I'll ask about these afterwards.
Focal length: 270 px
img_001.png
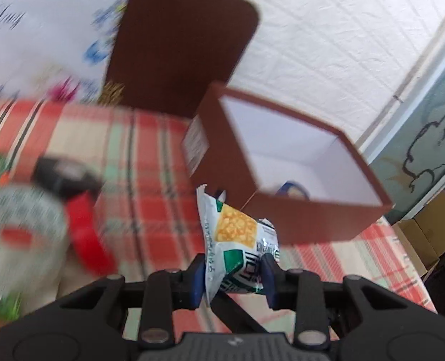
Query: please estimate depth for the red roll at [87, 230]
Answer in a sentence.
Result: In this image, the depth of the red roll at [87, 230] is roughly 6.7 inches.
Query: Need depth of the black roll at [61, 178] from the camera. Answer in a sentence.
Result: The distance between the camera and the black roll at [61, 178] comes out to 8.3 inches.
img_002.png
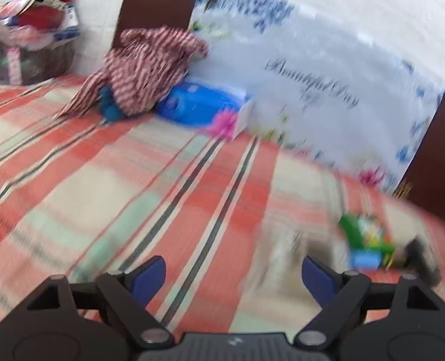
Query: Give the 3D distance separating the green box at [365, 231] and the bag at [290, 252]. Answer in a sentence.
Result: distance from the green box at [365, 231] to the bag at [290, 252] is roughly 4.3 inches
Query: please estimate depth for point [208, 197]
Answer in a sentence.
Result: The range from the camera to point [208, 197] is 10.6 inches.
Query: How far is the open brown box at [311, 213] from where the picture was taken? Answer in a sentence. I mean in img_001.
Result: In camera coordinates, the open brown box at [311, 213] has a depth of 10.4 inches.
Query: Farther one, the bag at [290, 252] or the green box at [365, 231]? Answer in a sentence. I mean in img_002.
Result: Depth comparison of the bag at [290, 252] and the green box at [365, 231]: the farther is the green box.
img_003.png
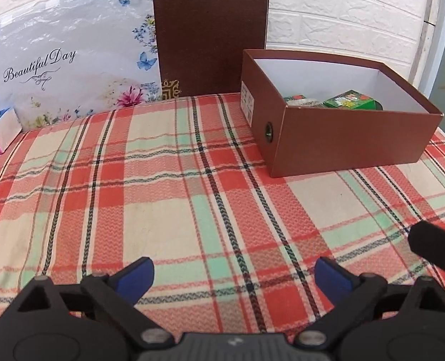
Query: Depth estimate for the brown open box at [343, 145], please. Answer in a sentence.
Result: The camera sees the brown open box at [343, 145] at a depth of 12.0 inches.
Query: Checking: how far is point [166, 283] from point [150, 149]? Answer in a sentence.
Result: Measured point to point, point [166, 283] and point [150, 149] are 8.2 inches apart.
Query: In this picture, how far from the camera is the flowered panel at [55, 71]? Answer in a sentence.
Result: The range from the camera to the flowered panel at [55, 71] is 15.7 inches.
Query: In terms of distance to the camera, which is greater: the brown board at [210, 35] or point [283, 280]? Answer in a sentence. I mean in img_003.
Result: For the brown board at [210, 35] versus point [283, 280], the deeper object is the brown board at [210, 35].
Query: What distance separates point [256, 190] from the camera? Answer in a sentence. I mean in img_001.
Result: In camera coordinates, point [256, 190] has a depth of 8.5 inches.
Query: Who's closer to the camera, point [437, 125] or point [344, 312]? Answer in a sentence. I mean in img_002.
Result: From the camera's viewpoint, the closer of point [437, 125] and point [344, 312] is point [344, 312].
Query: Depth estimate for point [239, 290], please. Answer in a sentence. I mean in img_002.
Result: The distance between the lens and point [239, 290] is 7.4 inches.
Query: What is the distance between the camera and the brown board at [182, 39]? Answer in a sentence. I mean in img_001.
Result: The brown board at [182, 39] appears at a camera distance of 14.2 inches.
